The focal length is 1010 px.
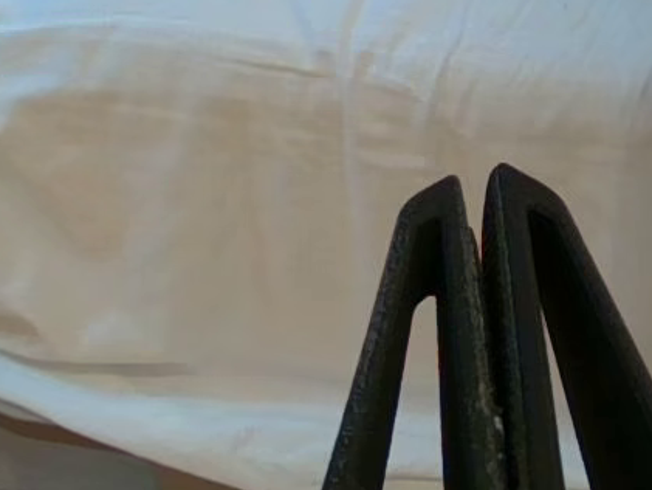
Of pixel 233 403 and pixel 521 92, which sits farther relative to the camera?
pixel 233 403

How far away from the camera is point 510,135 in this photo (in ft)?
1.493

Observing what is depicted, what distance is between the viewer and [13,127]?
0.539m

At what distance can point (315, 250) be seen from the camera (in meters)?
0.525

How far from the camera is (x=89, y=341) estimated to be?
598 millimetres

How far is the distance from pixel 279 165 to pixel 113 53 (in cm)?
9.8

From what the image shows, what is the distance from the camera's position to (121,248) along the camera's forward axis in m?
0.563

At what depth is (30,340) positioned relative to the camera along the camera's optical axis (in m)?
0.609

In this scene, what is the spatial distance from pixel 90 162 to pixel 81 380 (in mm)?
144

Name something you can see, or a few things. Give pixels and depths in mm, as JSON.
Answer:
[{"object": "bed", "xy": [262, 146], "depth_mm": 501}]

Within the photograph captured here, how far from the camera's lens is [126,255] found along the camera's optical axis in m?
0.564

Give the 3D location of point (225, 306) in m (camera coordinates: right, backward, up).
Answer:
(-0.054, -0.563, -0.034)

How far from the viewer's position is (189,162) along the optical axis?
0.520 m

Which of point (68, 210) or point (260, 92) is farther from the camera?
point (68, 210)

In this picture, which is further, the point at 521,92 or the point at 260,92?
the point at 260,92

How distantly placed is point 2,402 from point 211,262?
174mm

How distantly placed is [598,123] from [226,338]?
245 mm

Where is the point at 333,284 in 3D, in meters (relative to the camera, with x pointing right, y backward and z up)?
(0.005, -0.534, -0.021)
